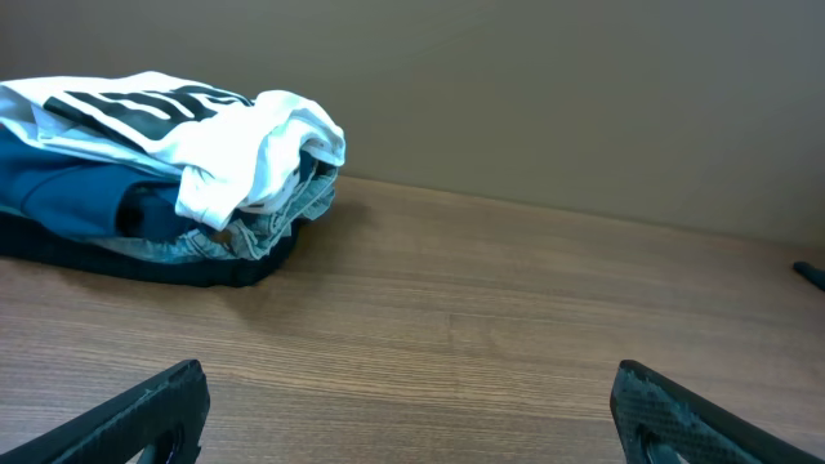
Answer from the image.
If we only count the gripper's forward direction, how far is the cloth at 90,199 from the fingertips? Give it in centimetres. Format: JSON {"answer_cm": 20.4}
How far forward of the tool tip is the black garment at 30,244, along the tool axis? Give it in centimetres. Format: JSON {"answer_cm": 22.8}
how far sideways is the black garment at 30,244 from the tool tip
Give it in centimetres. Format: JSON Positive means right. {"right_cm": -31.2}
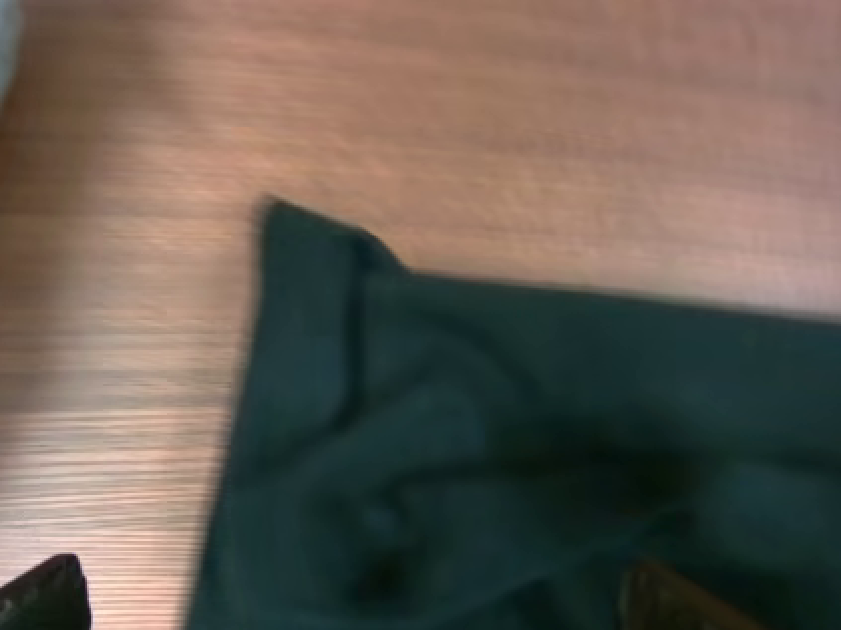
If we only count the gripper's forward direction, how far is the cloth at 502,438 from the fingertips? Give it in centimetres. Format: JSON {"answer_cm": 13.7}
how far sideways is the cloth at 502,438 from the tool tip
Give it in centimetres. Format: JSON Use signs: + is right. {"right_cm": 5.5}
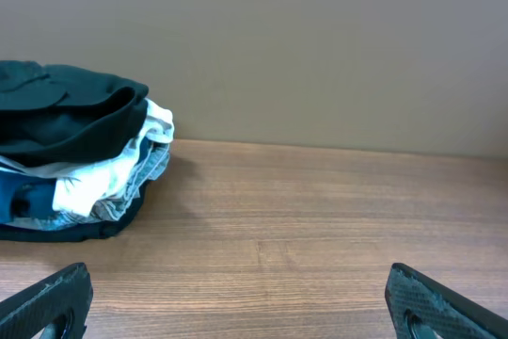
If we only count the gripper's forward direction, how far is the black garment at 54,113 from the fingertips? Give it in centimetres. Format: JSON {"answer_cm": 22.4}
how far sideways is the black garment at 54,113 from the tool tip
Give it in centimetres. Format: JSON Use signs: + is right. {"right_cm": -18.5}
